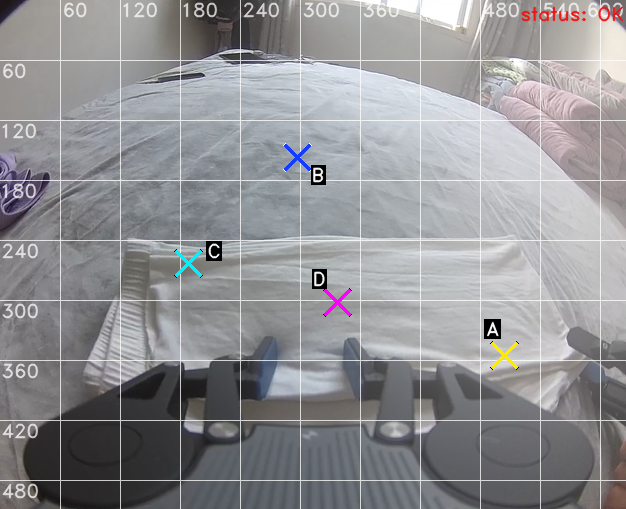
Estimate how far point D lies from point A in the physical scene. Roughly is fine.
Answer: About 13 cm.
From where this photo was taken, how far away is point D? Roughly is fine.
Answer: About 19 cm.
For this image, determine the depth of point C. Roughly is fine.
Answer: About 18 cm.
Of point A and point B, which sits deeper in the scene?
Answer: Point B.
